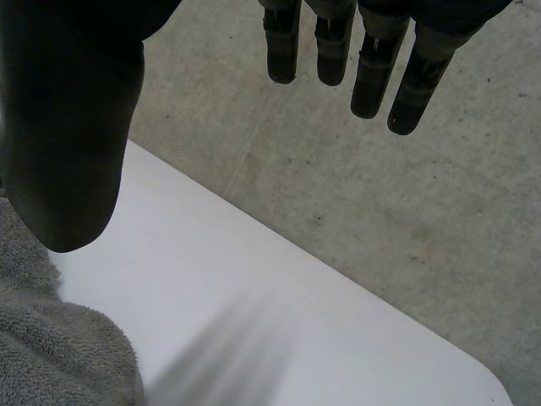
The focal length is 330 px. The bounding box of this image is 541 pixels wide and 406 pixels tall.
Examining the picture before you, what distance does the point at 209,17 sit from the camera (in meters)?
0.704

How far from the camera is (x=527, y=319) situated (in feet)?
1.972

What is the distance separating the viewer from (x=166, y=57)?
0.754 meters

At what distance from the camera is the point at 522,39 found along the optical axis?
21.06 inches

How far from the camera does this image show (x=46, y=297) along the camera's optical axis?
0.921 ft

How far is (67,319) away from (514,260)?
27.01 inches

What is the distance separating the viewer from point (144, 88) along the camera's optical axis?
0.786m

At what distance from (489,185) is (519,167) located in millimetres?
53

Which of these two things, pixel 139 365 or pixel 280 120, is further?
pixel 280 120

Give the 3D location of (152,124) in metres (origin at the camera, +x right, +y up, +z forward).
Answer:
(-0.275, 0.181, 0.796)

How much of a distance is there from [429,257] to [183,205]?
0.483m

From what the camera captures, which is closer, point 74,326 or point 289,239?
point 74,326

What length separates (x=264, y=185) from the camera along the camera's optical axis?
2.388ft

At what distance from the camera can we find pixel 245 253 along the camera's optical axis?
1.915ft

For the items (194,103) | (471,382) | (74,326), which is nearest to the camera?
(74,326)

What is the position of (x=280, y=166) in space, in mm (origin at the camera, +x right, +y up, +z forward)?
(27, 72, 708)

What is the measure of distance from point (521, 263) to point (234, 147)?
592 mm

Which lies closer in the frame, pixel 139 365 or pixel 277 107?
pixel 139 365

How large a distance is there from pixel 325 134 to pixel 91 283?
485 millimetres

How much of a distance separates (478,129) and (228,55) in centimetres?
50.3

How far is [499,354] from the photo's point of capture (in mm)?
626

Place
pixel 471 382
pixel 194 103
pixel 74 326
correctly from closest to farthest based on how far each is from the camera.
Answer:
1. pixel 74 326
2. pixel 471 382
3. pixel 194 103

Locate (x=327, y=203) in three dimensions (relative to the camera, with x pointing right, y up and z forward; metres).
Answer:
(0.124, -0.007, 0.688)
